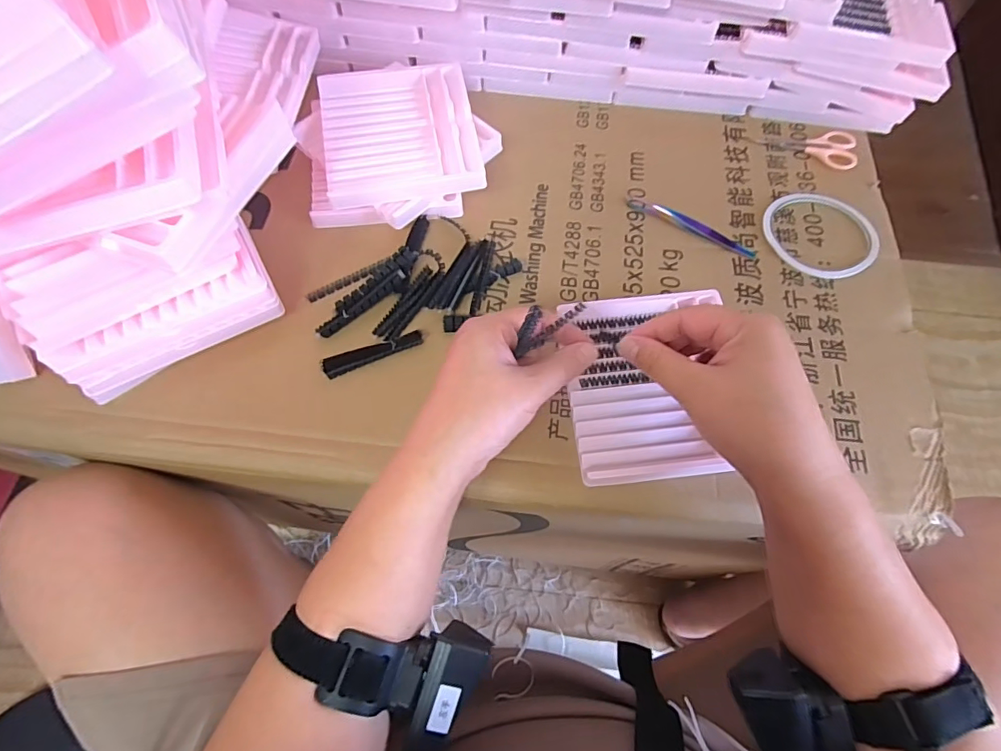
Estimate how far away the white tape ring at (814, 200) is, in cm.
43.2
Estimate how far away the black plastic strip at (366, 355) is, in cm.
38.7
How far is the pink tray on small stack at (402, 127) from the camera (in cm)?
44.2
